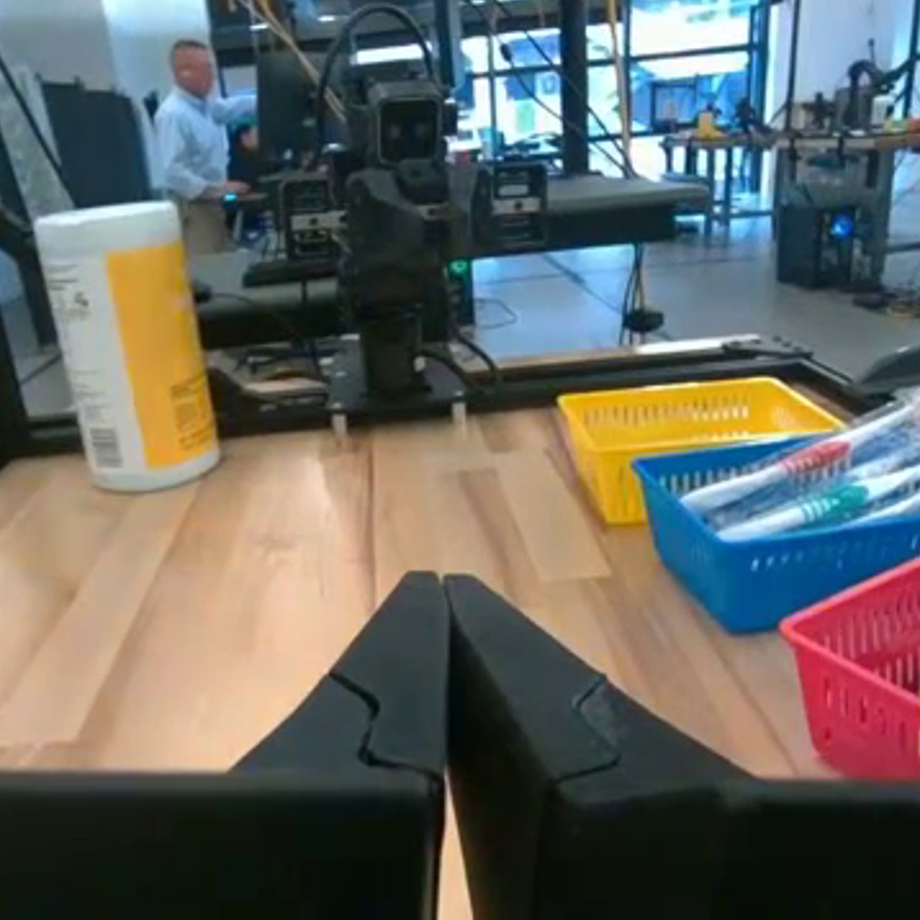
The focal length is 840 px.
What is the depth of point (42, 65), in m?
4.50
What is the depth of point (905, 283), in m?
4.33
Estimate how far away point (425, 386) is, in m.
0.76
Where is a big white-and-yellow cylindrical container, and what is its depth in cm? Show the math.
Location: (109, 247)
Opposite edges: (104, 208), (154, 486)
Size in pixels = sqrt((154 - 104)^2 + (486 - 208)^2) = 282 px
True size ≈ 20.9 cm
Distance from the camera = focal length * true size / size in pixels = 840 * 20.9 / 282 = 62.3 cm
